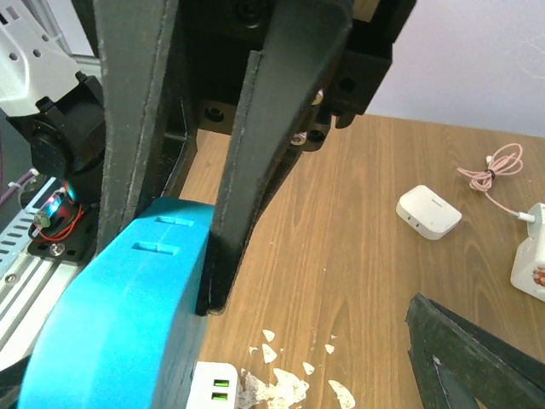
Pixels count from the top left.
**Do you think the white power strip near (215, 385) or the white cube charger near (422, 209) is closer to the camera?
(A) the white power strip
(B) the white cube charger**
A

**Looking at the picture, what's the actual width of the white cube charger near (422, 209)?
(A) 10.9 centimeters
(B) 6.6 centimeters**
B

